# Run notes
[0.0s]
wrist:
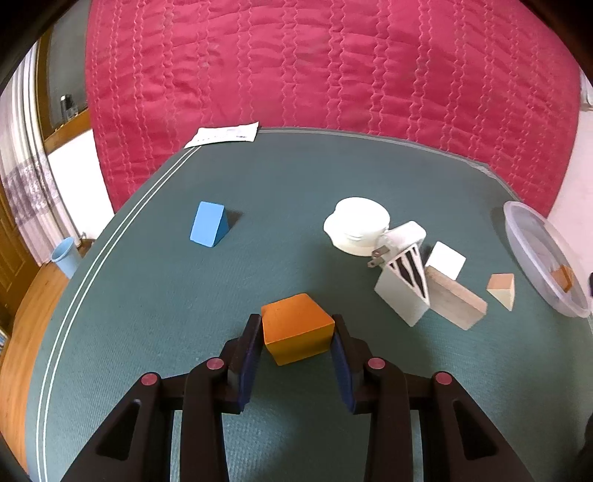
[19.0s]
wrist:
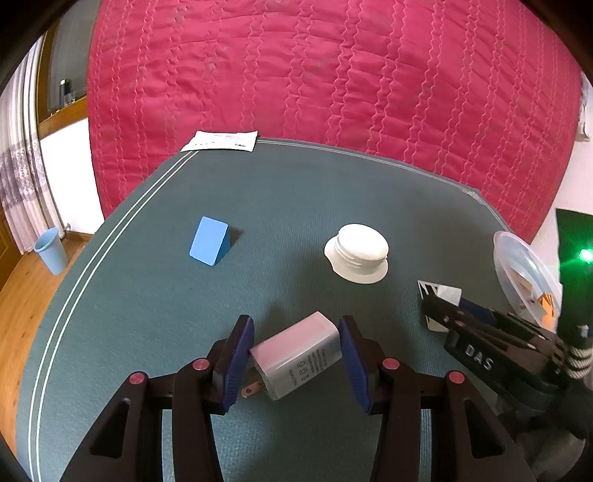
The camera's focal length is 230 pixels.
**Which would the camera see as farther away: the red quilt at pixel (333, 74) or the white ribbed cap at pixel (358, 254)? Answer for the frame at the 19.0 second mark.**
red quilt

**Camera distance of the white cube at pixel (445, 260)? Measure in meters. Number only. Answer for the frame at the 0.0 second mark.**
0.158

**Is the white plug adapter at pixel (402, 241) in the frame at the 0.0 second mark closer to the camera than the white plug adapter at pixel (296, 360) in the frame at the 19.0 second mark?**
no

